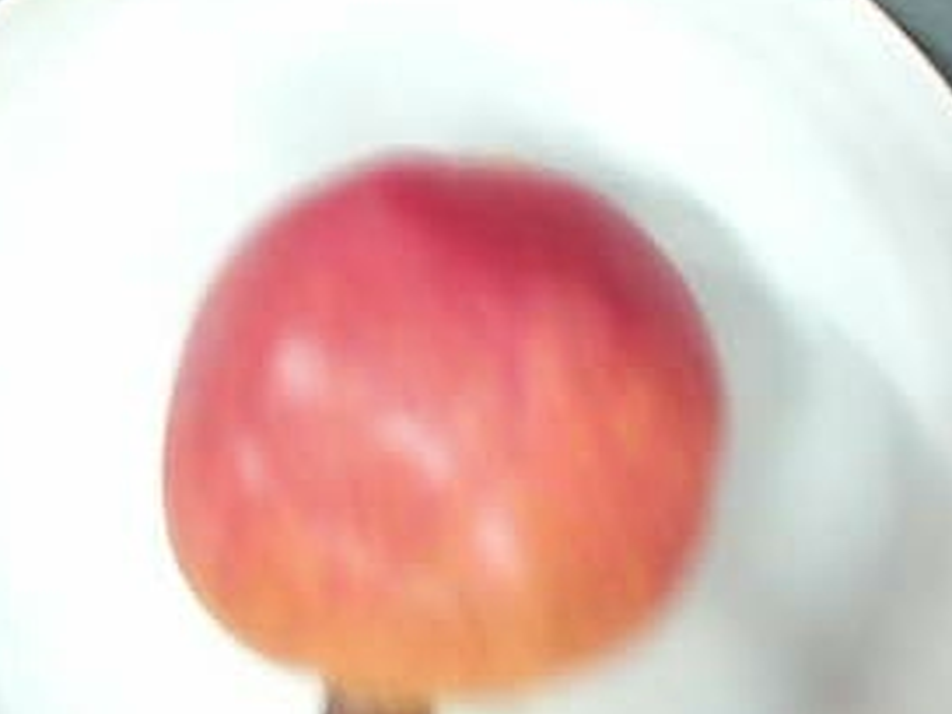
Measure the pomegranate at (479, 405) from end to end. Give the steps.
Physical size ≈ 7.5 cm
Opposite edges: (200, 593), (677, 273)
Apparent size = √((677 - 200)² + (593 - 273)²) = 574 px
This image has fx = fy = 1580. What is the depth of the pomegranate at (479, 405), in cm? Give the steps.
Distance = focal length · physical size / apparent size = 1580 · 7.5 / 574 = 20.6 cm
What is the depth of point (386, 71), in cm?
28.4
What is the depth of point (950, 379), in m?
0.25
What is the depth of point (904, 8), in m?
0.28
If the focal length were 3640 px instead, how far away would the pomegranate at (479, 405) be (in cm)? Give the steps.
Distance = focal length · physical size / apparent size = 3640 · 7.5 / 574 = 47.6 cm
